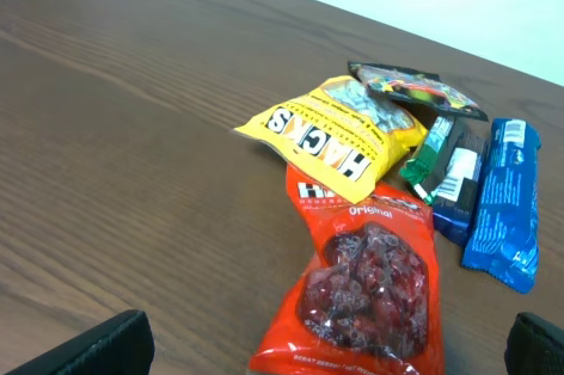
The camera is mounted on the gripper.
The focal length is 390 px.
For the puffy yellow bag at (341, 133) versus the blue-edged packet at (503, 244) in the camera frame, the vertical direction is up.
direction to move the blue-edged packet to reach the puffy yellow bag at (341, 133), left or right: left
